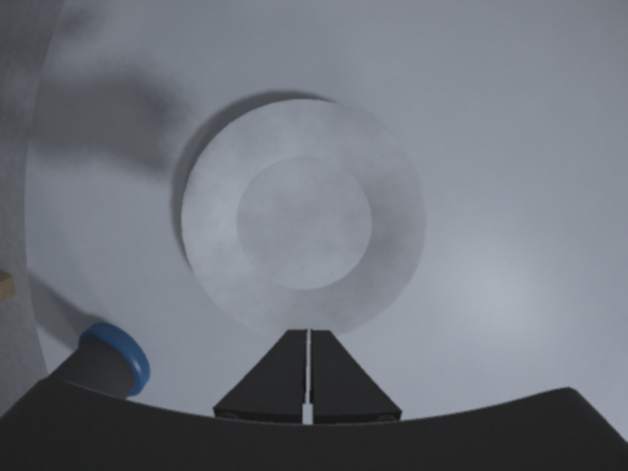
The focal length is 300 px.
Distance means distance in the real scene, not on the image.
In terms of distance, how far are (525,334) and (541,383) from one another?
110 millimetres

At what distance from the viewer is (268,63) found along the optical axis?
204mm

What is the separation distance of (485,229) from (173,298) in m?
0.28

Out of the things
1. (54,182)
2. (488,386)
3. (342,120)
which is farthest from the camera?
(488,386)

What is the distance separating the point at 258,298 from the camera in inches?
9.31

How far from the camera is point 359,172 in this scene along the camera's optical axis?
0.715ft

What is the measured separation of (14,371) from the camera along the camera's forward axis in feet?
3.57

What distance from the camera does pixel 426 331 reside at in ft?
0.85

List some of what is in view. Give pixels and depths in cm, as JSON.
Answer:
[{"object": "plate", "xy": [304, 218], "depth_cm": 22.9}]

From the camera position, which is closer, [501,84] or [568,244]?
[501,84]

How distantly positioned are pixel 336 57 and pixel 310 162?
0.283ft

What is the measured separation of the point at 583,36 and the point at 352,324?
0.40 m

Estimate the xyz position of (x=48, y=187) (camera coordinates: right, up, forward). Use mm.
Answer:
(-272, 50, 223)

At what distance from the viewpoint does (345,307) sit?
23.7cm

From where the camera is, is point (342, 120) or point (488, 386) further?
point (488, 386)

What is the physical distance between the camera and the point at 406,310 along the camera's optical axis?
0.25 m

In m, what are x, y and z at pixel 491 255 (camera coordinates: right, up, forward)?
(0.160, -0.018, 0.241)

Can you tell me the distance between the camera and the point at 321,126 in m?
0.20
